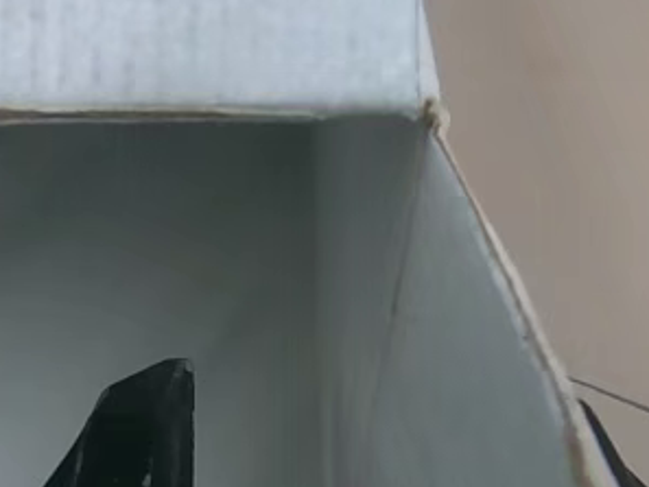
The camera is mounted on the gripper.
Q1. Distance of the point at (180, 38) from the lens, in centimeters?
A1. 7

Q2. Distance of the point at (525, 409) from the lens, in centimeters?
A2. 6

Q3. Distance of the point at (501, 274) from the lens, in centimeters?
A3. 7

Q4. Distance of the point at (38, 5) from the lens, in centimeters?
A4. 7

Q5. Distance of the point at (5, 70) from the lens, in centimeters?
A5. 7

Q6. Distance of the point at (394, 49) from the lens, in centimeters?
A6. 7

